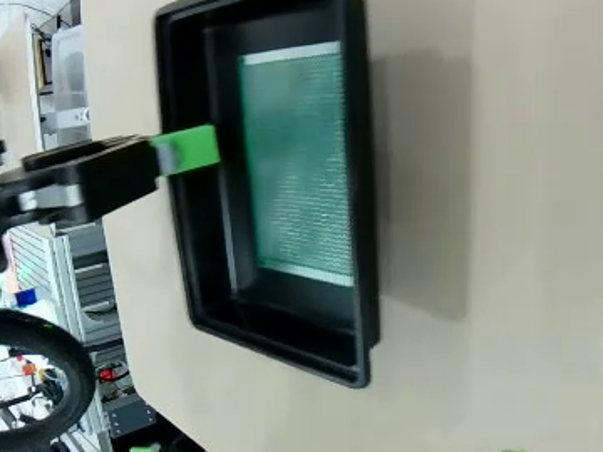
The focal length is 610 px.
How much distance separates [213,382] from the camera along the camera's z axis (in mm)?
518

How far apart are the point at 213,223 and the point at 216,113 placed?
65 millimetres

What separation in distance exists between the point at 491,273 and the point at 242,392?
0.913 ft

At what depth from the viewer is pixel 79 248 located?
1561 mm

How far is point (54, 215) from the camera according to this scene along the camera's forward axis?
0.27 metres

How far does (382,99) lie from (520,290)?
117 millimetres

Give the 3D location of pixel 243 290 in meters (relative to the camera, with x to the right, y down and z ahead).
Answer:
(-0.035, 0.039, 0.363)

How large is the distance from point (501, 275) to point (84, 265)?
169.7 cm

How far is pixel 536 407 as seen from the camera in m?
0.25

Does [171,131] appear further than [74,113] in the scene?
No

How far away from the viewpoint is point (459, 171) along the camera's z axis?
267 mm

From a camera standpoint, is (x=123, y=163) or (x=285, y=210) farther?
(x=285, y=210)

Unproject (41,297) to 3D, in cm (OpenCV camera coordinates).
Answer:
(-79.4, 20.1, 169.8)

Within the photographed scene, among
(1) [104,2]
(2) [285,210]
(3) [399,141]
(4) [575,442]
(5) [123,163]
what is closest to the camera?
(4) [575,442]

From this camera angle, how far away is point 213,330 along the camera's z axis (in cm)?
35.3

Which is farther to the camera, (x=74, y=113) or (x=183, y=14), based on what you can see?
(x=74, y=113)

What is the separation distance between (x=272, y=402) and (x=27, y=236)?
1.50 m

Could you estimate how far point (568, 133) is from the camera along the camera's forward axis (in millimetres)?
220

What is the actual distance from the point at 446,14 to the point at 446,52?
18mm

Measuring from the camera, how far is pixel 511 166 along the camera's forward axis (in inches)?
9.63

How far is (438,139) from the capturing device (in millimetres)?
274

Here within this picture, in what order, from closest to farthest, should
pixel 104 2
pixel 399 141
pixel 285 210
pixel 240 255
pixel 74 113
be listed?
1. pixel 399 141
2. pixel 285 210
3. pixel 240 255
4. pixel 104 2
5. pixel 74 113

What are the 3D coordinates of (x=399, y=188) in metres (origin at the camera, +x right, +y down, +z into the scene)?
(0.049, -0.019, 0.299)
